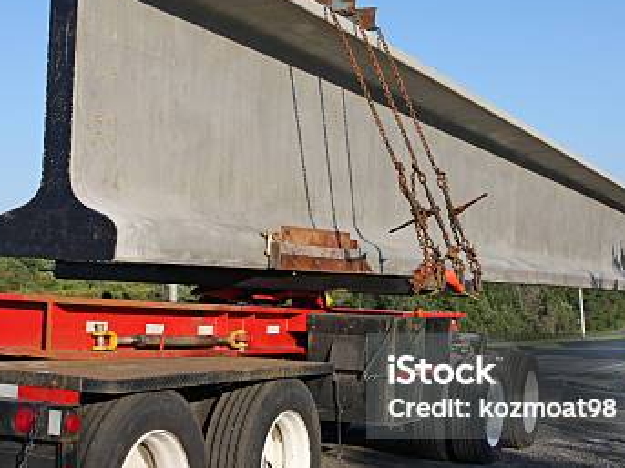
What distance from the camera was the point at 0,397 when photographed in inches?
181

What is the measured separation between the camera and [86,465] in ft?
15.0

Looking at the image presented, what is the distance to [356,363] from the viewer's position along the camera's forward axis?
7968 mm

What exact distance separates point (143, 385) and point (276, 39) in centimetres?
344

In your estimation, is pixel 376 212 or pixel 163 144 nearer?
pixel 163 144

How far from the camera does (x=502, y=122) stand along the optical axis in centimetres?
1131

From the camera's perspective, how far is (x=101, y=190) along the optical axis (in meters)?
5.75

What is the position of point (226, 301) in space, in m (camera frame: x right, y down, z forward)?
(-0.72, 0.57, 8.62)

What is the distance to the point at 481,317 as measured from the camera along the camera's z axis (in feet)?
104

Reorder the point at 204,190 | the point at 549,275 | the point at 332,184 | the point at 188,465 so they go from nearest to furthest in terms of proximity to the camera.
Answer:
the point at 188,465
the point at 204,190
the point at 332,184
the point at 549,275

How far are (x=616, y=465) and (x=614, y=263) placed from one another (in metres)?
8.59

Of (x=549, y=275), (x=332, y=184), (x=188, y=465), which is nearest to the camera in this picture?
(x=188, y=465)

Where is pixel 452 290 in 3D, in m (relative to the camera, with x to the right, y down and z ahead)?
(1.22, 0.49, 9.02)

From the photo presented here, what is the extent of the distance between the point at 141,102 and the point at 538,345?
29.3m

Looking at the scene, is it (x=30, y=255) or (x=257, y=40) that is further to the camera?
(x=257, y=40)

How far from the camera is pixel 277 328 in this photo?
7.89 meters

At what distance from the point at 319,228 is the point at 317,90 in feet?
3.64

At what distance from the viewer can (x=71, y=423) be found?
450 centimetres

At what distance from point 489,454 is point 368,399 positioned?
2158 mm

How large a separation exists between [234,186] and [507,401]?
4498mm

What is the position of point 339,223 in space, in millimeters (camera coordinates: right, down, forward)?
(225, -90, 8540)

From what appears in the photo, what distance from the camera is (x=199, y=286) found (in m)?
8.42

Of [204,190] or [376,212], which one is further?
[376,212]
